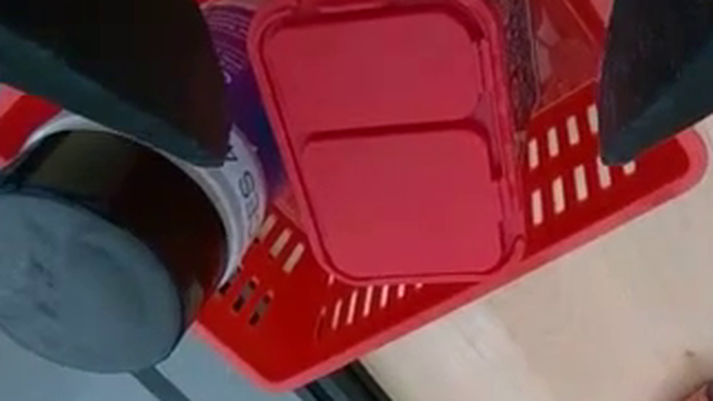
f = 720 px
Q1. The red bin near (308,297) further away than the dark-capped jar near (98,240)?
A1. yep

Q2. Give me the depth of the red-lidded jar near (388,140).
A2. 0.142 meters

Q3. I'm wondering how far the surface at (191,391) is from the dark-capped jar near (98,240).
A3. 1.672 meters

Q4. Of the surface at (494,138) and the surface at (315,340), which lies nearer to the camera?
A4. the surface at (494,138)

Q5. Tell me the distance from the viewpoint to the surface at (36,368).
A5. 1.796 meters

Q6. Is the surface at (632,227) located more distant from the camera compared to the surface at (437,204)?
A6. yep

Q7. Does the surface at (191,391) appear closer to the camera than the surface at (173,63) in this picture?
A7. nope

